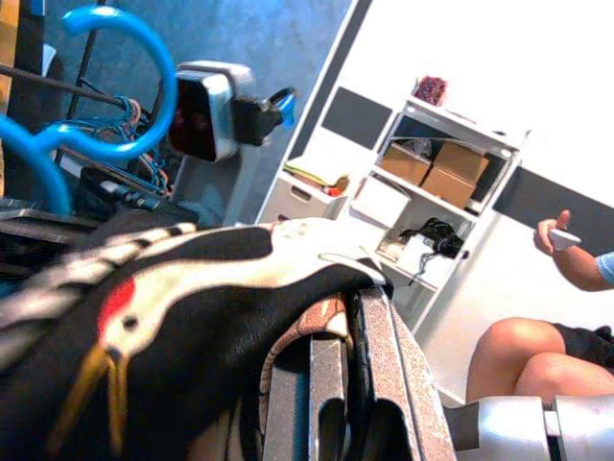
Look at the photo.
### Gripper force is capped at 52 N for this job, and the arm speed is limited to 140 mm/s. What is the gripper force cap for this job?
The gripper force is capped at 52 N.

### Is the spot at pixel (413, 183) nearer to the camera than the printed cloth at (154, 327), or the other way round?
printed cloth at (154, 327)

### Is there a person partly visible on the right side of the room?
Yes, partly visible.

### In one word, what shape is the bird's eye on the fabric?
Round

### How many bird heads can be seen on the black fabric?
One bird head can be seen on the fabric.

